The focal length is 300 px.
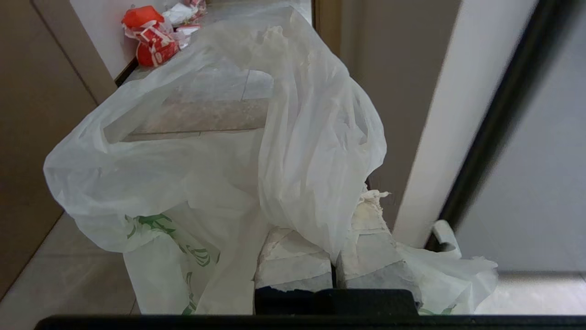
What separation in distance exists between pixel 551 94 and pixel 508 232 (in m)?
0.367

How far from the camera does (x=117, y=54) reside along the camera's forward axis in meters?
1.754

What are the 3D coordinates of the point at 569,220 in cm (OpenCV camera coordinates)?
(58.7, 11.3, 62.5)

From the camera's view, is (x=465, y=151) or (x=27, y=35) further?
(x=27, y=35)

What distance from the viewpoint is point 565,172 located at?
0.522m

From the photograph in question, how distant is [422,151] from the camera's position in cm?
55.3

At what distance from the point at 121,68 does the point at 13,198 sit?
1.139 metres

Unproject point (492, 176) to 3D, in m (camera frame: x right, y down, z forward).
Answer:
(0.361, 0.017, 0.532)

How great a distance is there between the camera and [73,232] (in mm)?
1012

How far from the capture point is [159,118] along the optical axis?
4.814ft

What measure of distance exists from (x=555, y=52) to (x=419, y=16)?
0.681ft

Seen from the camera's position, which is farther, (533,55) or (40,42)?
(40,42)

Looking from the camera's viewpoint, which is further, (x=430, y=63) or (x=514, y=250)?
(x=514, y=250)

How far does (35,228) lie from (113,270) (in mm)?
326

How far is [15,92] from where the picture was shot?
92.3 cm

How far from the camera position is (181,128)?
55.07 inches

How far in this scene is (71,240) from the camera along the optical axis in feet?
3.247

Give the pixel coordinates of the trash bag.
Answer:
(192,183)
